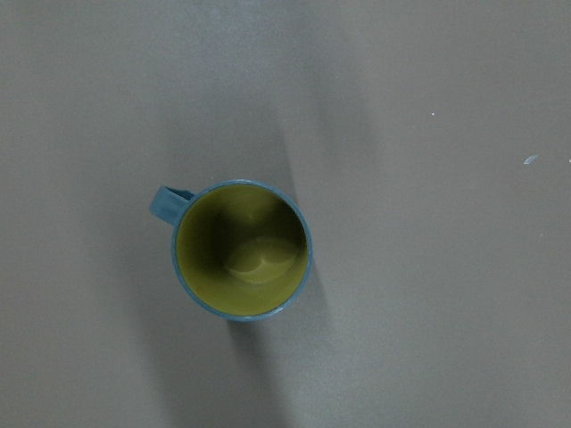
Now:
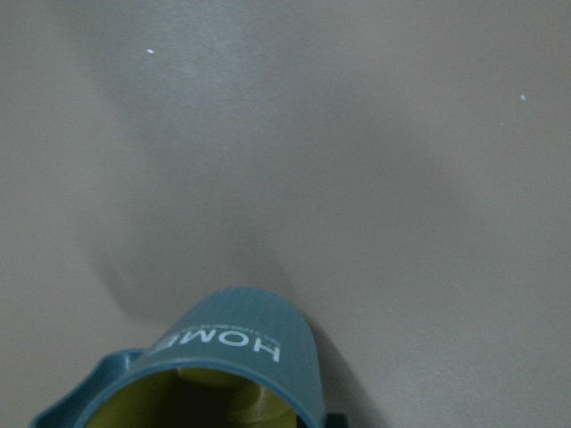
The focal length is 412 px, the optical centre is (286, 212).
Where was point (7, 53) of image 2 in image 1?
out of view
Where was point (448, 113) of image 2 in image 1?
[384, 105]
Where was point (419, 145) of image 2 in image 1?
[358, 121]
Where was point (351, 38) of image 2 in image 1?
[337, 29]
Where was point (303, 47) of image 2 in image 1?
[302, 23]
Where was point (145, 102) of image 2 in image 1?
[175, 20]
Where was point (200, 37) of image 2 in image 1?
out of view
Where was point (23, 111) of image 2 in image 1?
out of view
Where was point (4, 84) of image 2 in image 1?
out of view
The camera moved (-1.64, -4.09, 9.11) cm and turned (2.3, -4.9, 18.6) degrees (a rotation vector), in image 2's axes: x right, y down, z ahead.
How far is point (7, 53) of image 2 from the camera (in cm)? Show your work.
Match in image 1: out of view, so can't triangulate
Depth by eye ≈ 26.7 cm
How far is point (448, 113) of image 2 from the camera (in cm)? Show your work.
Match in image 1: (384, 105)
Lens distortion: small
Corrected for the turn = (384, 105) rotated by (-2.3, 4.9, -18.6) degrees = (383, 89)
Parallax in x = 383 - 448 = -65 px
Pixels from centre = 383 - 286 = 97 px
Depth = (focal length × move right - pixels from centre × move ahead) / parallax = (412 × (-1.64) - 97 × 9.11) / (-65) = (-675.68 - 883.67) / (-65) = -1559.35 / (-65) = 24.0 cm
